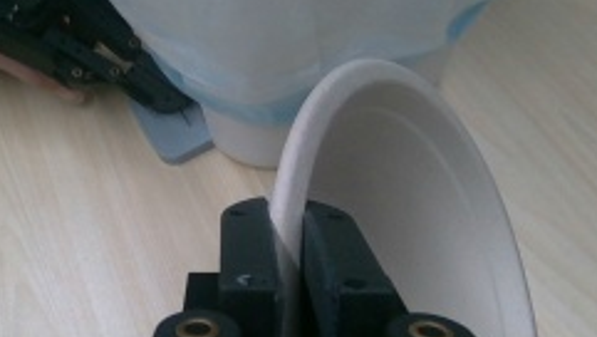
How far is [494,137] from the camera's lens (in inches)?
14.09

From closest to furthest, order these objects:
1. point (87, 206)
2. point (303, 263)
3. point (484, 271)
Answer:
point (303, 263) → point (484, 271) → point (87, 206)

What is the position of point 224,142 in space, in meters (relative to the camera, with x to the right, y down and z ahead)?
(-0.045, -0.015, 0.323)

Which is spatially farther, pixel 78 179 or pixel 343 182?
pixel 78 179

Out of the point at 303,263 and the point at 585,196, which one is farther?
the point at 585,196

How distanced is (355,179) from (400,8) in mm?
79

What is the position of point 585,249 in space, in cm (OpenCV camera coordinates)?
(15.9, 4.6, 32.1)

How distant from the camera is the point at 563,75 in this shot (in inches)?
15.15

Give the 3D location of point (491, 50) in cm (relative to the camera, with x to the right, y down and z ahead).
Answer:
(13.1, -8.0, 39.5)

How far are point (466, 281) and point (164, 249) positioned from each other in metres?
0.176

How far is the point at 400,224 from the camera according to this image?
204 millimetres

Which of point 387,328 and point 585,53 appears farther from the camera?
point 585,53

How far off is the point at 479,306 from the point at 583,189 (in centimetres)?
17.0

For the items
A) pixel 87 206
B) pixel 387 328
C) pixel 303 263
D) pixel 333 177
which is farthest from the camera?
pixel 87 206

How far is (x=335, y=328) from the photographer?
0.074 metres

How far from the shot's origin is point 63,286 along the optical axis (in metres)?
0.299

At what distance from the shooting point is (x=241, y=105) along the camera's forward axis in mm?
264

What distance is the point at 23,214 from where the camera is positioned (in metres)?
0.322

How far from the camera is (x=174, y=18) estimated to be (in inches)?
8.90

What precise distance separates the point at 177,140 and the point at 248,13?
0.153m

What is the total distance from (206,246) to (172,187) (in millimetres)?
48

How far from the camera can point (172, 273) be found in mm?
305

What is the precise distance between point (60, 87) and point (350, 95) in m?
0.237
